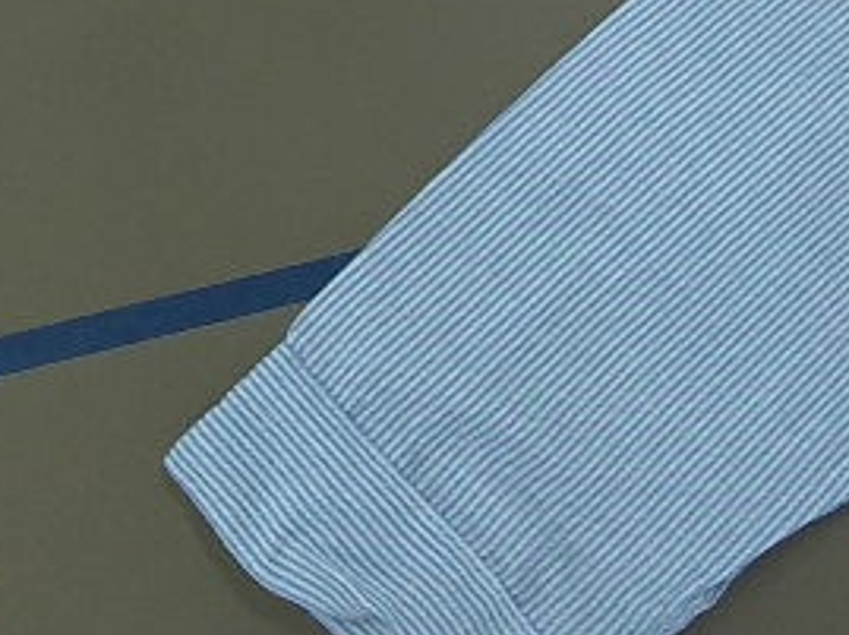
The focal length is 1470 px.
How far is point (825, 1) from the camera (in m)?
0.415
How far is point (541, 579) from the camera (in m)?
0.367
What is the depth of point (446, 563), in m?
0.366
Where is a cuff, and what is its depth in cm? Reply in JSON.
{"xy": [320, 519], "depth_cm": 36.7}
